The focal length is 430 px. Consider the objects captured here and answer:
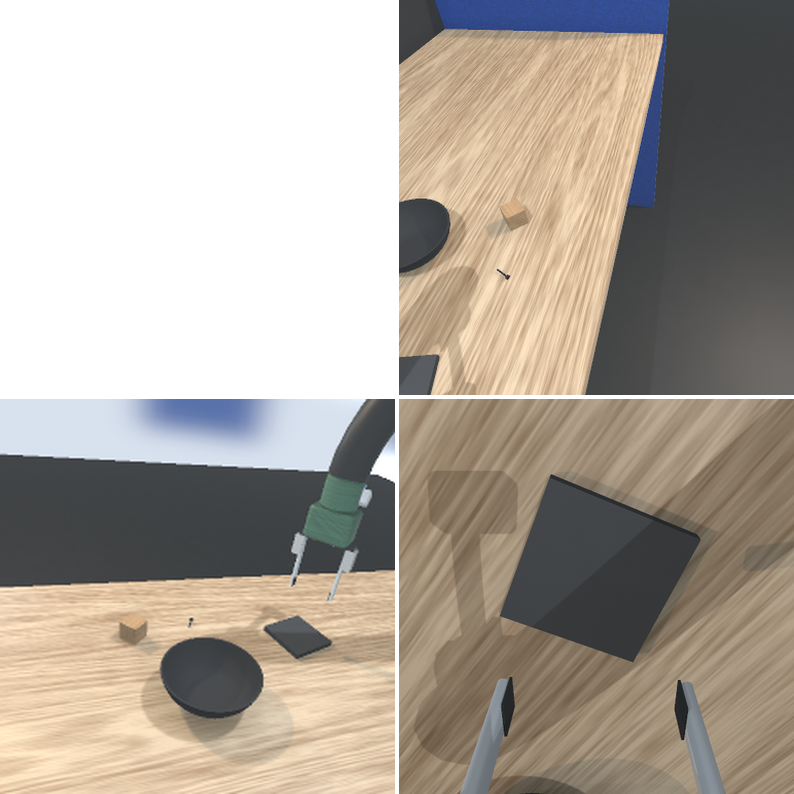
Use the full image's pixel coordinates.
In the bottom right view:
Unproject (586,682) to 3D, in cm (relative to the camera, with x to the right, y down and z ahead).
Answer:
(-0.7, 5.8, 29.0)

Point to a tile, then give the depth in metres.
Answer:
[596,570], 0.243 metres

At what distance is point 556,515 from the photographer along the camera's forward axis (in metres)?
0.23

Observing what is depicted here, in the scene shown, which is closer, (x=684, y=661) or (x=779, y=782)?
(x=684, y=661)

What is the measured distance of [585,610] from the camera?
0.25 meters

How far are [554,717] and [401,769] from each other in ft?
0.43

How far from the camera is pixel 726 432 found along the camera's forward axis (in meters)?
0.22

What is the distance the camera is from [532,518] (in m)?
0.24

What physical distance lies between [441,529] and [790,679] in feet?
0.79

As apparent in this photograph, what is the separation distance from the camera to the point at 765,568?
254 millimetres

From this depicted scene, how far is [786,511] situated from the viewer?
9.37 inches

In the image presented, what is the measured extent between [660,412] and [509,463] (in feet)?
0.27

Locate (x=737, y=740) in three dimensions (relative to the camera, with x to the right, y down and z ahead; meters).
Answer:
(0.102, 0.105, 0.315)

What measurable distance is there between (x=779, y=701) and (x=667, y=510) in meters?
0.16

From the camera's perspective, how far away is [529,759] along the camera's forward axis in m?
0.32

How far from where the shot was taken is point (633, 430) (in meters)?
0.22

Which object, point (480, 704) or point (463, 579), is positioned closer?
point (463, 579)
